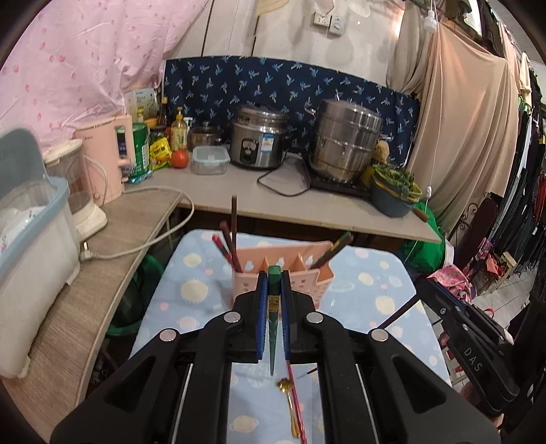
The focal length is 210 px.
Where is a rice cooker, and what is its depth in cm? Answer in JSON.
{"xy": [257, 137], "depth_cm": 78.9}
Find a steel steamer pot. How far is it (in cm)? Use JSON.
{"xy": [344, 140], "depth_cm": 71.5}
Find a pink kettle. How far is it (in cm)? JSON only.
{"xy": [105, 157], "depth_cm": 43.1}
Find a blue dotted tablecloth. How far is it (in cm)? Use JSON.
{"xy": [191, 290], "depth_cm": 41.5}
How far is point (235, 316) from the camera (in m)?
0.076
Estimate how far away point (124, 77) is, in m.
0.570
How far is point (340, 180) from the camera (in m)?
0.823
